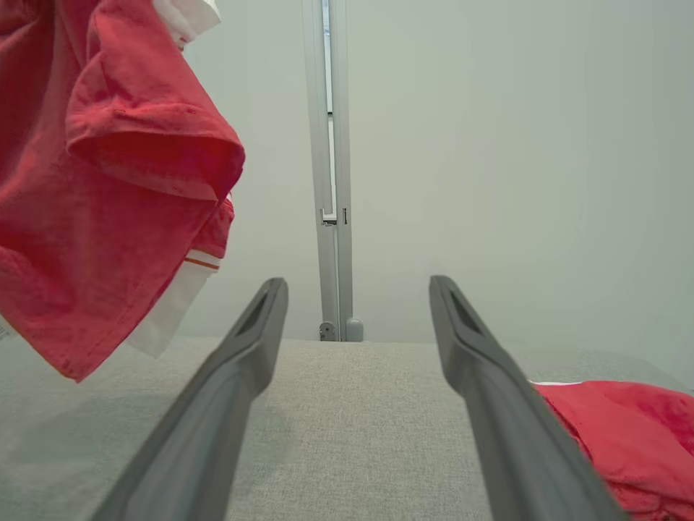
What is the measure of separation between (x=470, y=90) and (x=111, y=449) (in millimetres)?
718

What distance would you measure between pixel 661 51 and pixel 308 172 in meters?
0.646

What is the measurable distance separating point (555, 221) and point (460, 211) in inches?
7.08

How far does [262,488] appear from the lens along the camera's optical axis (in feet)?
0.865

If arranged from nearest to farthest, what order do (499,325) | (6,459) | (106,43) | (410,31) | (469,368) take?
(469,368) → (106,43) → (6,459) → (410,31) → (499,325)

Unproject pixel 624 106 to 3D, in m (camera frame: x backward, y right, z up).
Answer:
(-0.611, 0.488, 0.271)

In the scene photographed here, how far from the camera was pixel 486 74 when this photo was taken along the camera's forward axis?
2.058ft

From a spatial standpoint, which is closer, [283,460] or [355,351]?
[283,460]

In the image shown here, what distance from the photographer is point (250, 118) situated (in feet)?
2.232

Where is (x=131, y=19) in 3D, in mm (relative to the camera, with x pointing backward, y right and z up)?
(-194, -122, 137)

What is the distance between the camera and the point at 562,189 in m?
0.661

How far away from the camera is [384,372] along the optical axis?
0.405m

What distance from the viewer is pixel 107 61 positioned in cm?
18.1

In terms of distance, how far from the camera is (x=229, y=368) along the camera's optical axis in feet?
0.252

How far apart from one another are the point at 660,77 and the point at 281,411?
0.795 metres

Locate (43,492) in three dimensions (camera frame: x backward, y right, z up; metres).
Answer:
(-0.257, -0.231, -0.177)

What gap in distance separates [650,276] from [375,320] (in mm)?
542

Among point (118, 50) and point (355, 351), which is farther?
point (355, 351)

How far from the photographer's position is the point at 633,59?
588 millimetres

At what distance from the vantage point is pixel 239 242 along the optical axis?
2.417ft

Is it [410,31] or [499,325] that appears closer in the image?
[410,31]

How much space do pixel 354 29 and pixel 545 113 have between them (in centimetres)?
37.5

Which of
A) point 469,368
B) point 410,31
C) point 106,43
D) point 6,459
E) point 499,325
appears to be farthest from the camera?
point 499,325
